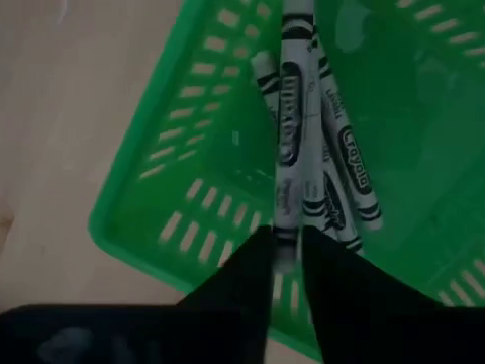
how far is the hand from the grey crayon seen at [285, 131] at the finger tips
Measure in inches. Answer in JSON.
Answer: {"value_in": 1.5}
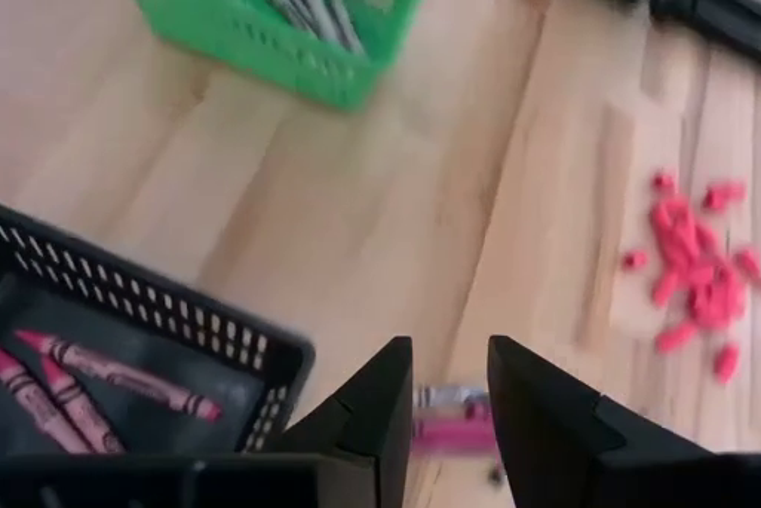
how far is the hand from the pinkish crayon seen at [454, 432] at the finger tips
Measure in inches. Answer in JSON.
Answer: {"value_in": 5.9}
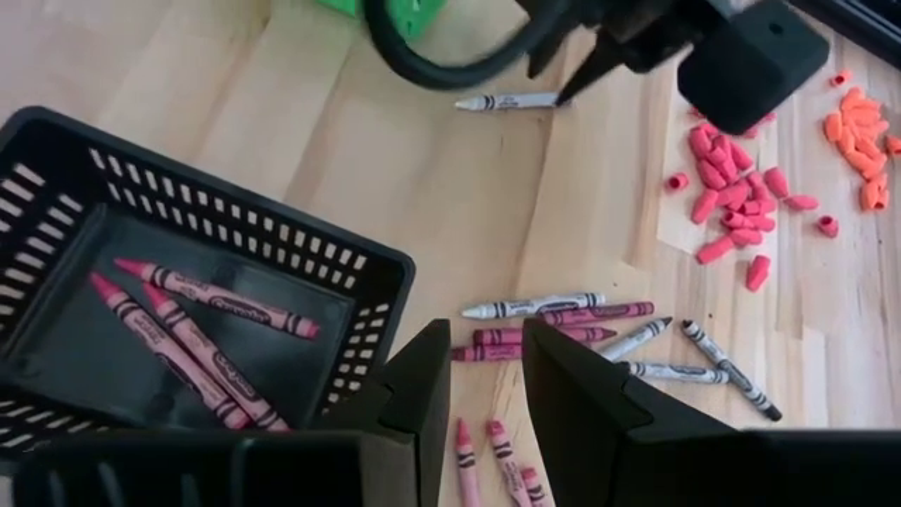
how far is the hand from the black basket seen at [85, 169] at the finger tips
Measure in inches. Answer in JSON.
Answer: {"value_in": 7.2}
